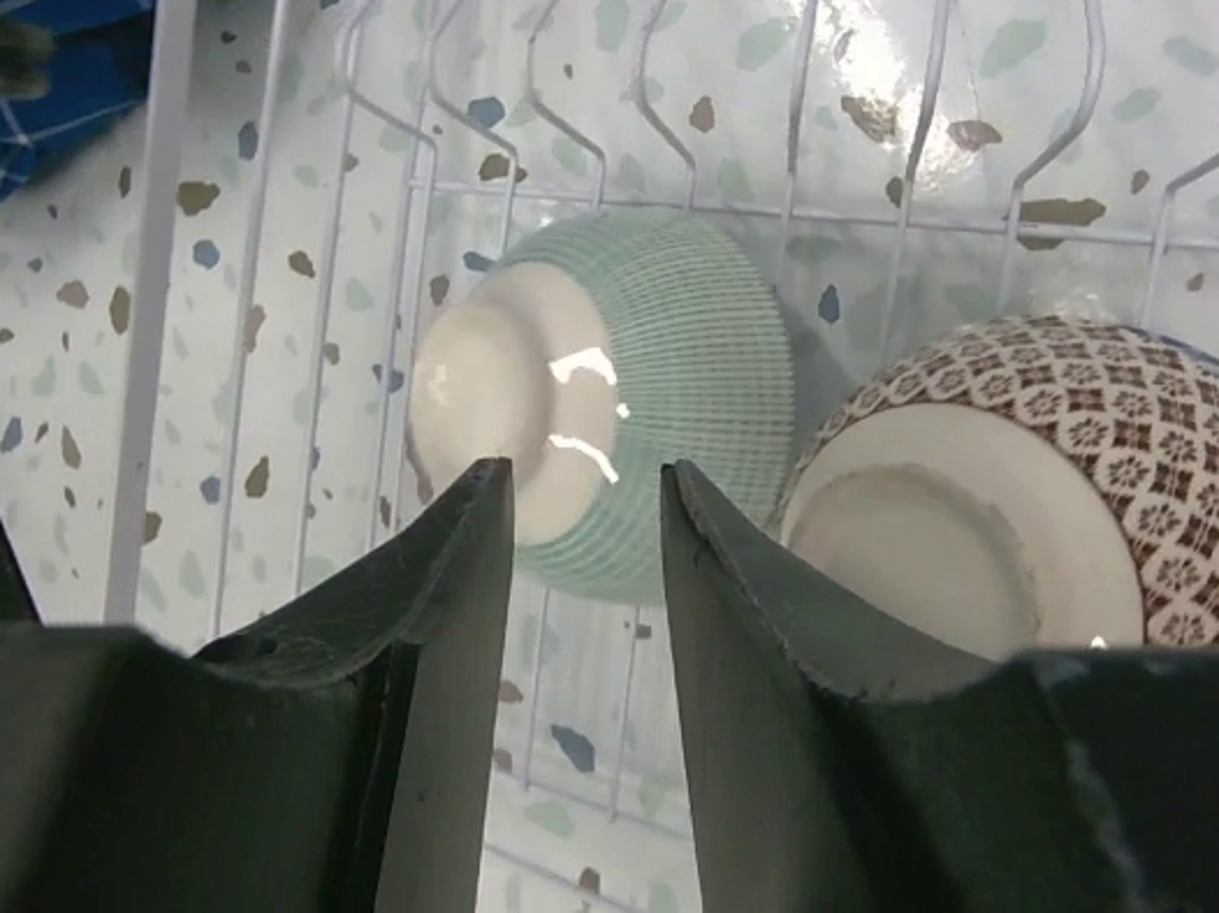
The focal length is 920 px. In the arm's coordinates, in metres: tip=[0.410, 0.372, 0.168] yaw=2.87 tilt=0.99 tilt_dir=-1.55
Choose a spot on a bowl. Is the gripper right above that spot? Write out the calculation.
Bowl: at (622, 346)
Where the gripper would land: (773, 450)
Offset right in the picture ≈ -0.016 m
Offset up in the picture ≈ 0.027 m
Picture right, in the arm's axes = (cos(yaw), sin(yaw)) = (cos(2.87), sin(2.87)) = (-0.963, 0.268)
Picture up, in the arm's axes = (-sin(yaw), cos(yaw)) = (-0.268, -0.963)
Move = offset right × picture right + offset up × picture up = -0.016 × (-0.963, 0.268) + 0.027 × (-0.268, -0.963) = (0.008, -0.030) m
Target = tip + move = (0.410, 0.372) + (0.008, -0.030) = (0.418, 0.342) m
Length of the move = √(0.008² + (-0.030)²) = 0.031 m
Lined up (within 0.02 m)? 0.031 ≥ 0.02, so no
